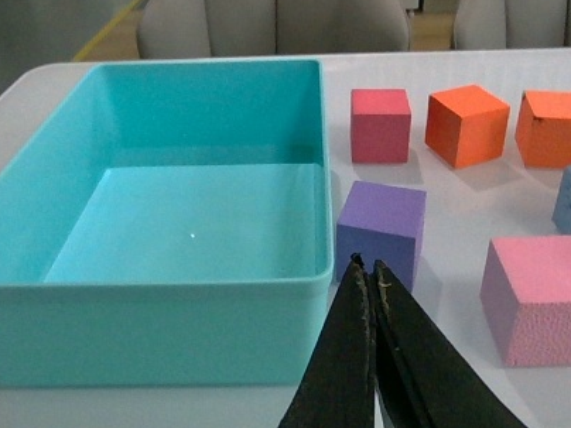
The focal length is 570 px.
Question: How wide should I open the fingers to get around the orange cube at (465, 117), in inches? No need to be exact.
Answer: 3 in.

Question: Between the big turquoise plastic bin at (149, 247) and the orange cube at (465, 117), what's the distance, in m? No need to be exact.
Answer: 0.32 m.

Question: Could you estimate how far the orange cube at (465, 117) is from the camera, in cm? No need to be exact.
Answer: 55 cm.

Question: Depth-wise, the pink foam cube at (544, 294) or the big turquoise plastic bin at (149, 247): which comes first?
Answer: The pink foam cube.

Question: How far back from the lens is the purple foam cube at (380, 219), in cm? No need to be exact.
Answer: 41 cm.

